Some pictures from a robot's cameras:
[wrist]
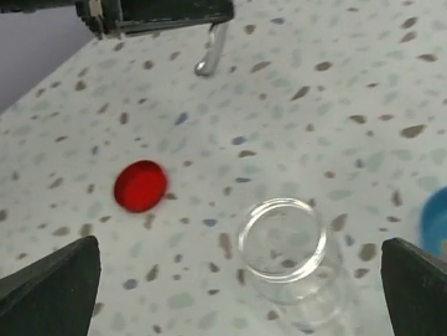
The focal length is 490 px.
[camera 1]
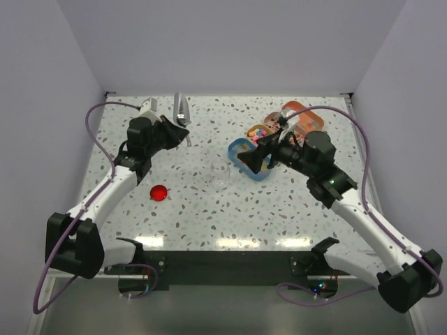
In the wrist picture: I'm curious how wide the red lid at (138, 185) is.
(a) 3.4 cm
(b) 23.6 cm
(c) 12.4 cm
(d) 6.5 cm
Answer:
(d)
